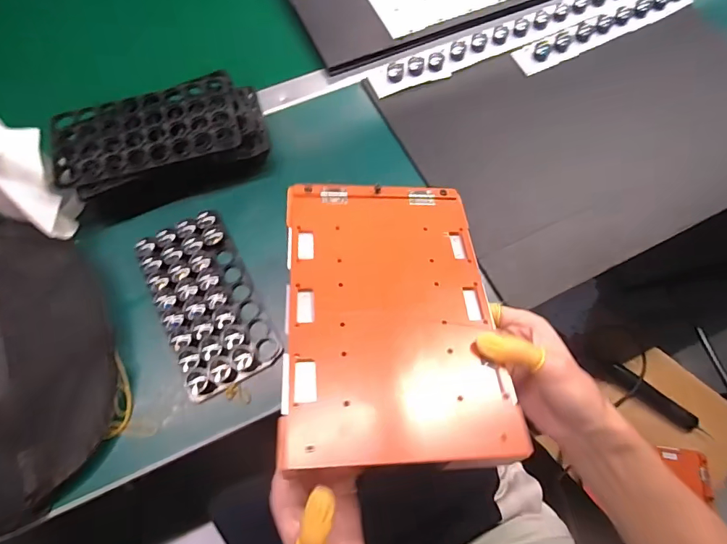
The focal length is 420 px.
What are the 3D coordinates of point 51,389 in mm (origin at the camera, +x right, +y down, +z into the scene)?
(-299, 113, 403)

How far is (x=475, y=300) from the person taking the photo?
0.348 meters

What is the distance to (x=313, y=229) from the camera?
1.217 feet

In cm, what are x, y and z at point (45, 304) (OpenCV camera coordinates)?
(-31.3, 3.2, 41.3)

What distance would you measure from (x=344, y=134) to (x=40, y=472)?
1.598ft

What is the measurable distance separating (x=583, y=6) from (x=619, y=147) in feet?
0.677

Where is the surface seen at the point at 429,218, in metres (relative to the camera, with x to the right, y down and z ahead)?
(0.062, -0.050, 0.392)

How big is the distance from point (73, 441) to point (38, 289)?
154mm

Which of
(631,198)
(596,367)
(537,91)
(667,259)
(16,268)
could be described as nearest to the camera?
(16,268)

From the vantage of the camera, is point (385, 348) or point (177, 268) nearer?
point (385, 348)

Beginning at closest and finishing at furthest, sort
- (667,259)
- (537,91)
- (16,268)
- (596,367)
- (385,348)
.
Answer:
1. (385,348)
2. (16,268)
3. (537,91)
4. (596,367)
5. (667,259)

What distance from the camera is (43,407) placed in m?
0.397

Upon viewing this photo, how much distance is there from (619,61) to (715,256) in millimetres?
758

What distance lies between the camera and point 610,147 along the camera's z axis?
591 mm

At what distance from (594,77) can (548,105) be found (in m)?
0.076

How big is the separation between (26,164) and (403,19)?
1.591 ft

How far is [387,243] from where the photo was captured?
371 mm

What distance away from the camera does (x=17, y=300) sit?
40.8cm

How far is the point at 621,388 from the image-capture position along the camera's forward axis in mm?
915

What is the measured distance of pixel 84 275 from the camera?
0.437 m

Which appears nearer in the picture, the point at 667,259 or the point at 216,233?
the point at 216,233

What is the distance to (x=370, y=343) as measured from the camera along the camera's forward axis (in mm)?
315

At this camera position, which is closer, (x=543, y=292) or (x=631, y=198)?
(x=543, y=292)
